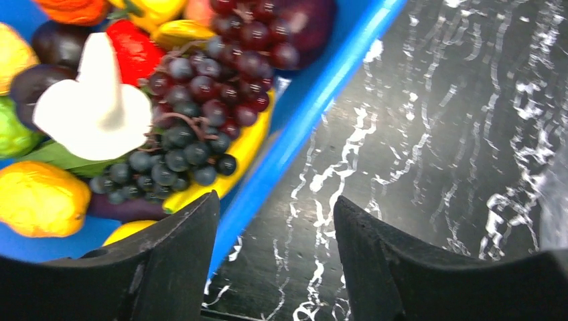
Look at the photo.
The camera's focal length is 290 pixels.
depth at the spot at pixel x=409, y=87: 33 centimetres
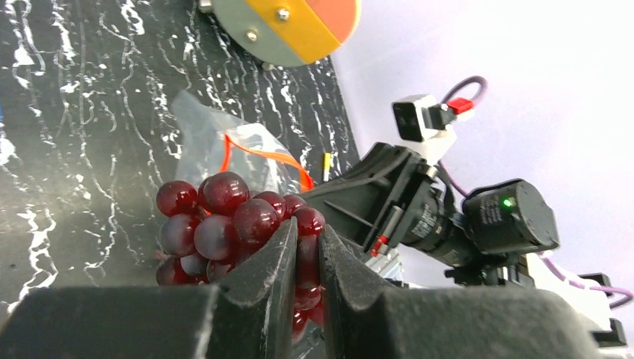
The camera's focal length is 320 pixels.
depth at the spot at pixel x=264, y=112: 63 centimetres
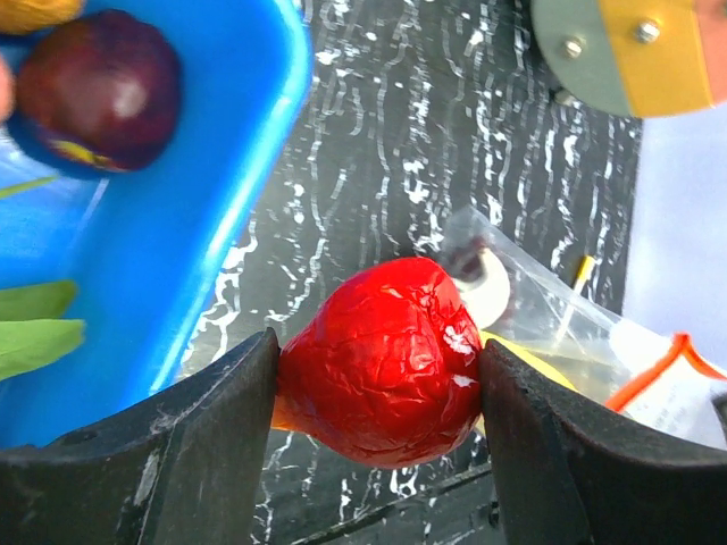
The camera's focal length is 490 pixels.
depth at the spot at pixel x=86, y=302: 27 centimetres
